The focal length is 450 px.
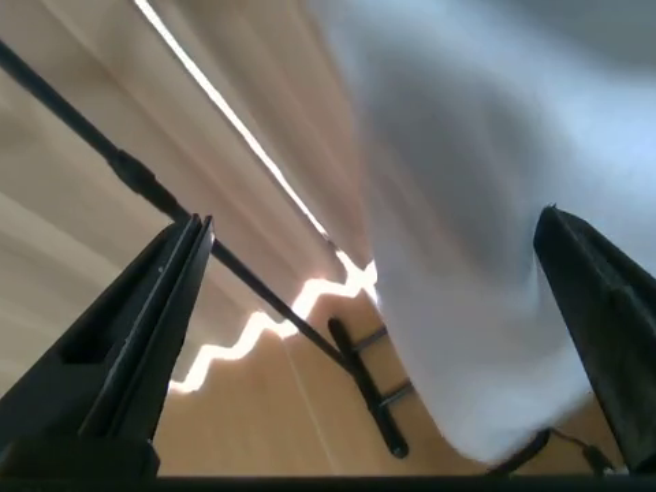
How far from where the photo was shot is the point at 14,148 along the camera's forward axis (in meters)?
0.721

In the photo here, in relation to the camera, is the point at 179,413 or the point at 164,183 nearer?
the point at 164,183

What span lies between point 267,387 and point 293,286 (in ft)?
0.928

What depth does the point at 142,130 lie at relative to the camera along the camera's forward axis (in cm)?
78.2

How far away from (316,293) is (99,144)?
0.889 metres

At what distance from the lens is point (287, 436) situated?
111.9cm

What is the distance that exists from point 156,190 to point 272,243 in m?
0.599

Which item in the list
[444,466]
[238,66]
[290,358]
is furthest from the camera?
[290,358]

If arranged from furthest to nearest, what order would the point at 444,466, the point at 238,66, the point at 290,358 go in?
the point at 290,358
the point at 444,466
the point at 238,66

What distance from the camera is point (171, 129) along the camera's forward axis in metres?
0.804

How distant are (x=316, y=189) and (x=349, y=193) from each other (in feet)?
0.335

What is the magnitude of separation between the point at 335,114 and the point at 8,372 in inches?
37.05

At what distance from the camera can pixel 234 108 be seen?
0.795 m

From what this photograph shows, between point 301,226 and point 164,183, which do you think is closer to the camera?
point 164,183

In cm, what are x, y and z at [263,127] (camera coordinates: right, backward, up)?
(-12.2, -84.4, 22.4)

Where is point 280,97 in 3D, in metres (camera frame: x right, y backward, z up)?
(-0.088, -0.836, 0.278)

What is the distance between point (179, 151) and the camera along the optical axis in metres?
0.844

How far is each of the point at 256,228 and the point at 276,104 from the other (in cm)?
32.6

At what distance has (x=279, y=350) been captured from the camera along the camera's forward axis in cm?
125.5

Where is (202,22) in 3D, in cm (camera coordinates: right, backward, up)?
(-19.4, -69.2, 34.7)

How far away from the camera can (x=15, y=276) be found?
0.886 meters

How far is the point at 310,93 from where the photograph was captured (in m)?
0.854
